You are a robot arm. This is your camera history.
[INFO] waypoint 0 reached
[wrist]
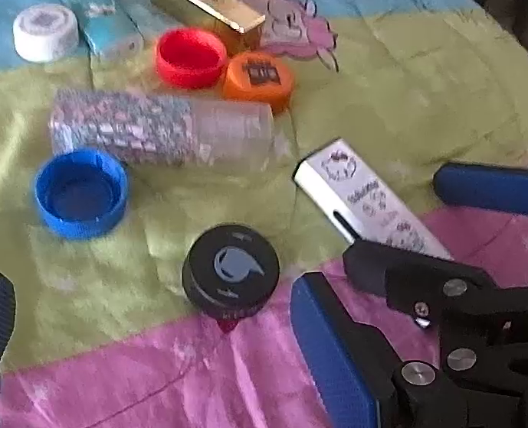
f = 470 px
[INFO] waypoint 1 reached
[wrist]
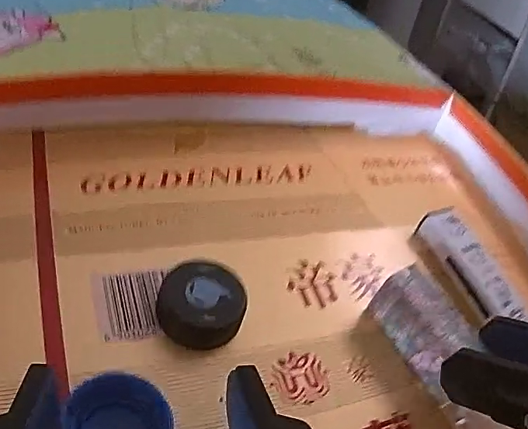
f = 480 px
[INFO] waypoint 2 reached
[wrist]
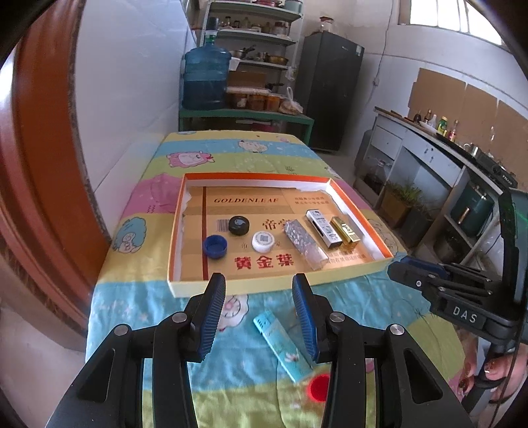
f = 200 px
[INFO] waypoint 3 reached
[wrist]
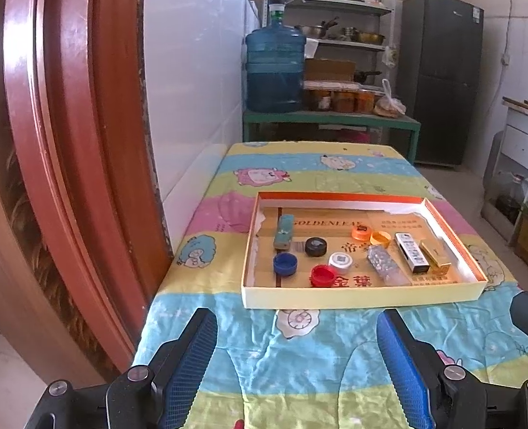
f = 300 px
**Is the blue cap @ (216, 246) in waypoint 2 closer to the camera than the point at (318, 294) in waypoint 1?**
No.

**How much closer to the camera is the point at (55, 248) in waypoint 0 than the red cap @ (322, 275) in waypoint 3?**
21.4 cm.

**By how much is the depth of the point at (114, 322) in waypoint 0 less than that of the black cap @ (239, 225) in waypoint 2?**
14.8 cm.

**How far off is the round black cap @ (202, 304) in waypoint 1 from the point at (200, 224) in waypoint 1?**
5.2 cm.

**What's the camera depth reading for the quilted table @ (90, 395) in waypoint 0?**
12.2 cm.

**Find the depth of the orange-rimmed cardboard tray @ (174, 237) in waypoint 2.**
23.6 cm.

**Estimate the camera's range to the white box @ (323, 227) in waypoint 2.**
31.1 cm.

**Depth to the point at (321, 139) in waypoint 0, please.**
19.9 cm.

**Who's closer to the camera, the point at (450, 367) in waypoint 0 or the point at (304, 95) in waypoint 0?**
The point at (450, 367) in waypoint 0.

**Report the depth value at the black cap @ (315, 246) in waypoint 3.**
39.1 cm.

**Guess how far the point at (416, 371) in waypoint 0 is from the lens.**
8.4 cm.

